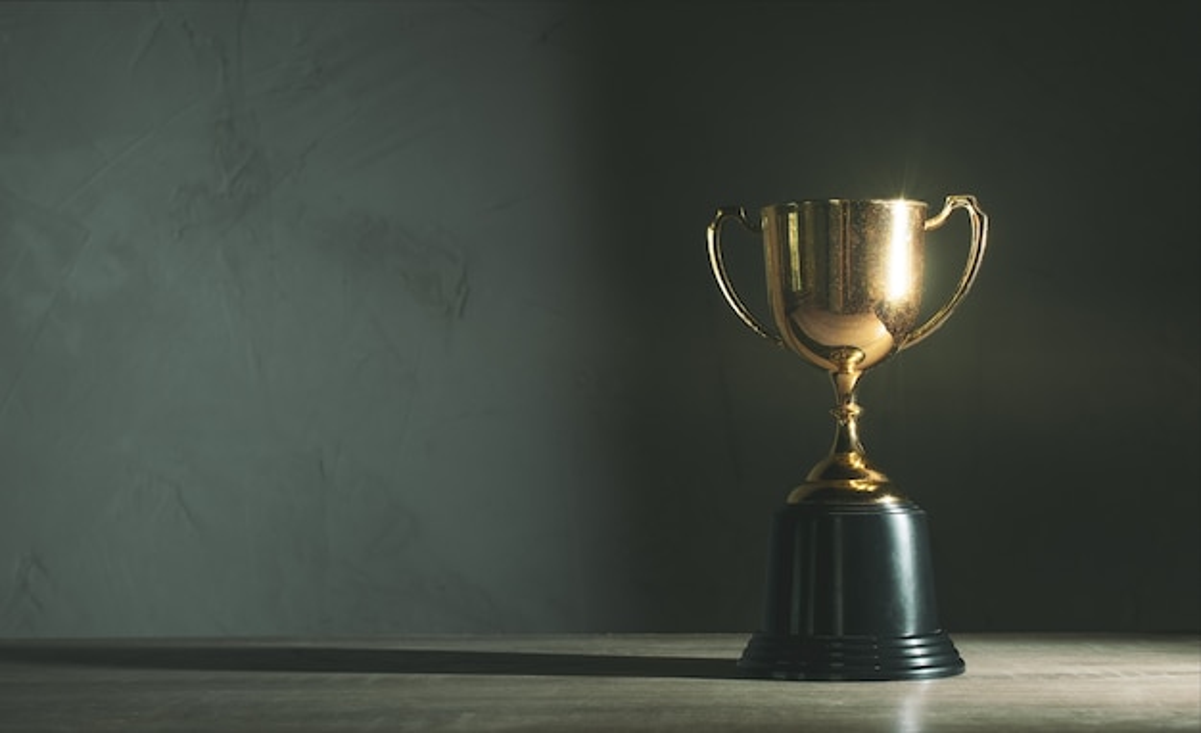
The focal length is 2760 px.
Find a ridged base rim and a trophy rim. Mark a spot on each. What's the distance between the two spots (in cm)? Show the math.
Ridged base rim: at (850, 657), depth ≈ 141.4 cm
Trophy rim: at (845, 200), depth ≈ 147.3 cm
Difference across the image ≈ 23.8 cm
Depth difference = 147.3 - 141.4 = 5.9 cm
Total distance = √(difference across the image² + depth difference²) = √(23.8² + 5.9²) = 24.5 cm
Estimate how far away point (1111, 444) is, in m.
1.847
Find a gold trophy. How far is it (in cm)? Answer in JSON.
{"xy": [847, 496], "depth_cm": 144.8}
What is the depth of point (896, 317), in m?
1.463
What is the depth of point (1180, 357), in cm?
183.9
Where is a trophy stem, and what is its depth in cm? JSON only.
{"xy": [847, 453], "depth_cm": 146.9}
